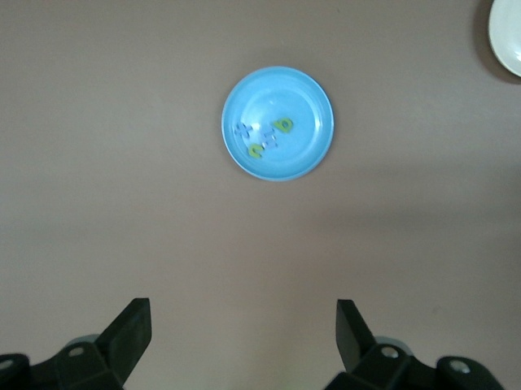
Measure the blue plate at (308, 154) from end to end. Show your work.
Real span ≈ 20.1 cm
Edge pixels: (278, 67), (278, 180)
Span in the image = 180 − 67 = 113 px
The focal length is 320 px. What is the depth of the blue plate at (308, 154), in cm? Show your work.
Distance from the camera = focal length × real span / span in the image = 320 × 20.1 / 113 = 56.9 cm
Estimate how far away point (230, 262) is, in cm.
63.8
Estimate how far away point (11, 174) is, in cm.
63.1
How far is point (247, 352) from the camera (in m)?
0.67
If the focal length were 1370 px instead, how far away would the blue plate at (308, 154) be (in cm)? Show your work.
Distance from the camera = focal length × real span / span in the image = 1370 × 20.1 / 113 = 243.7 cm
